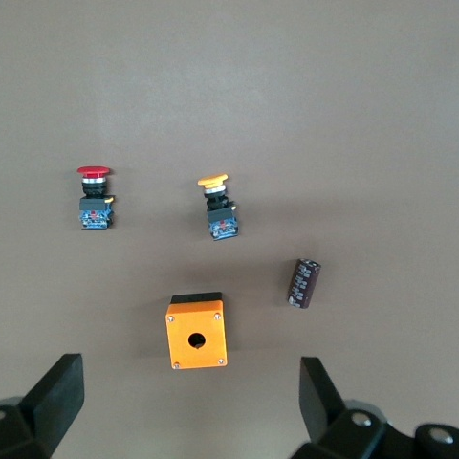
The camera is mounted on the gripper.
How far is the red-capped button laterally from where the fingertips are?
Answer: left by 145 millimeters
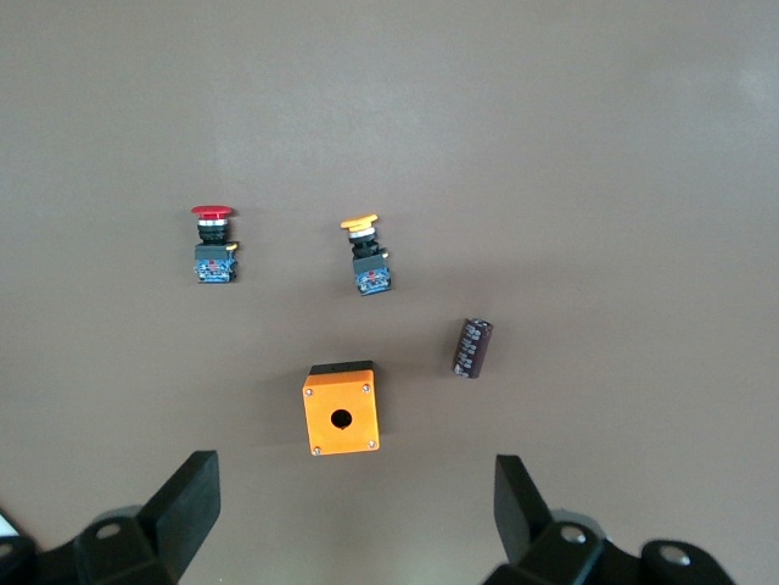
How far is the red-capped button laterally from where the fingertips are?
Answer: left by 168 millimeters
